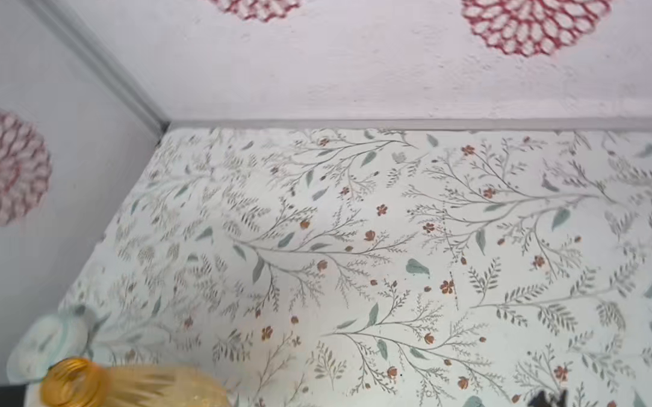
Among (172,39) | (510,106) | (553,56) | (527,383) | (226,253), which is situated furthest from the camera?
(172,39)

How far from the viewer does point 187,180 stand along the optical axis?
2.510ft

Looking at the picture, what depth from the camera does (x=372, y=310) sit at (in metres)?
0.492

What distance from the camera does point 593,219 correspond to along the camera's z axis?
0.434 m

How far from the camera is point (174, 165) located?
2.631ft

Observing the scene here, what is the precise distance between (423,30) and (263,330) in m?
0.426

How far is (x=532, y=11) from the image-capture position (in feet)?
1.482

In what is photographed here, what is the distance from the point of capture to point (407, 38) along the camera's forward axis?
547 mm

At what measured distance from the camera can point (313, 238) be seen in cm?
58.5

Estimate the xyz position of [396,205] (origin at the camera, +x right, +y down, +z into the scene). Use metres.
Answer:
(0.103, 0.003, 0.556)

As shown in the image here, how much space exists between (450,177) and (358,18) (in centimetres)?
23.7

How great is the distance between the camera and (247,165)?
72.4 cm

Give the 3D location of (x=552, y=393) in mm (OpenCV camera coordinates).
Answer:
(223, 174, 367)

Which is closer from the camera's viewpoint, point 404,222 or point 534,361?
point 534,361

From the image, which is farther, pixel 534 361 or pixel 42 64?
pixel 42 64

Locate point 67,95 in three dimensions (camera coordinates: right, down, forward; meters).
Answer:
(-0.445, -0.177, 0.783)

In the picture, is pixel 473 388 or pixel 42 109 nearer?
pixel 473 388

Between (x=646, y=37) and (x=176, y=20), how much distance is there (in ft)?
2.161

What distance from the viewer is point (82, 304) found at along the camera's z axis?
2.283 feet

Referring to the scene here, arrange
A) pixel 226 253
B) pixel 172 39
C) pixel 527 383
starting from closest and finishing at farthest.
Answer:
pixel 527 383
pixel 226 253
pixel 172 39

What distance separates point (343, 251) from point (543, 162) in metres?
0.289

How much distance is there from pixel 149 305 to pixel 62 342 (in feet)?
0.363

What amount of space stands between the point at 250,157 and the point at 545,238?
0.496 meters
